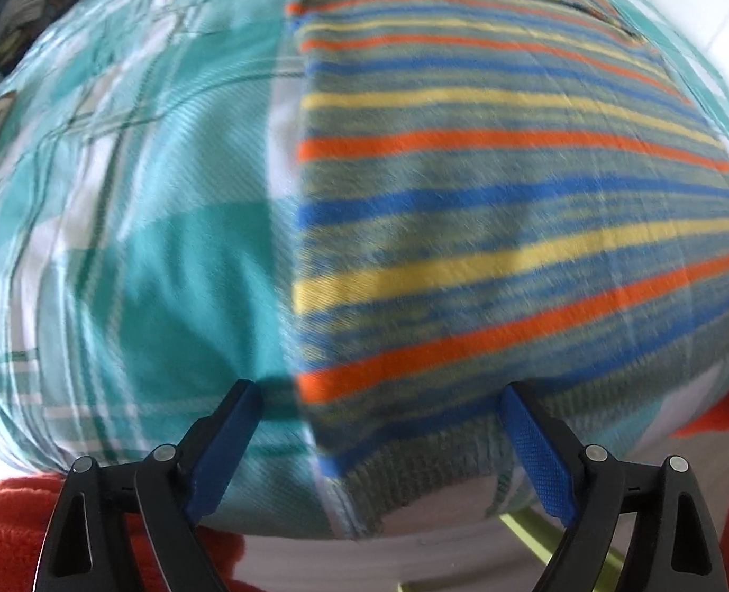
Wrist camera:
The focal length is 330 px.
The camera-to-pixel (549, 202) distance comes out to 11.2 centimeters.
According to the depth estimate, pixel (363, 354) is 10.1 centimeters from the camera.
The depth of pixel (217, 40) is 15.3 centimeters.
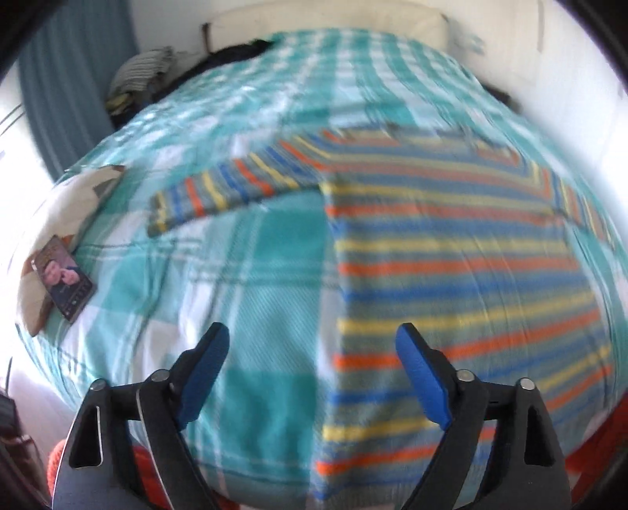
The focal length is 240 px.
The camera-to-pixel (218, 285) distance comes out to 22.0 centimeters.
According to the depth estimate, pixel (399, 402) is 14.8 centimeters from the camera.
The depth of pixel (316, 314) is 19.7 centimeters.
